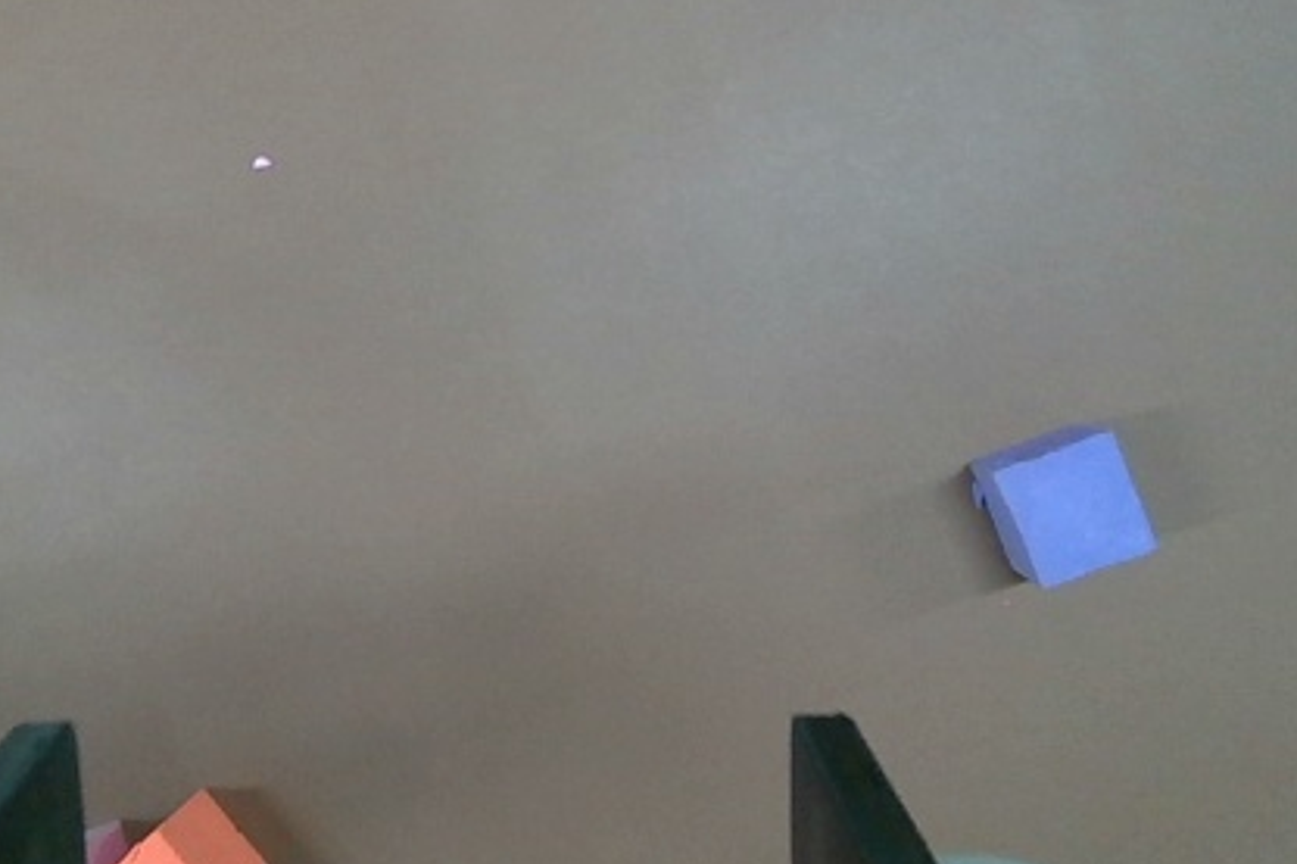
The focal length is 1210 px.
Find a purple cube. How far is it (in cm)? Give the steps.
Pixel: (1061, 500)
Endpoints: (996, 530), (1134, 480)
Size in the image = sqrt((1134 - 996)^2 + (530 - 480)^2) = 147 px
Actual size: about 6.9 cm
Depth = focal length * actual size / size in the image = 1210 * 6.9 / 147 = 56.8 cm
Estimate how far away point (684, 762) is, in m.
0.665
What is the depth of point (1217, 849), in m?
0.624
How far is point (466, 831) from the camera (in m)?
0.681
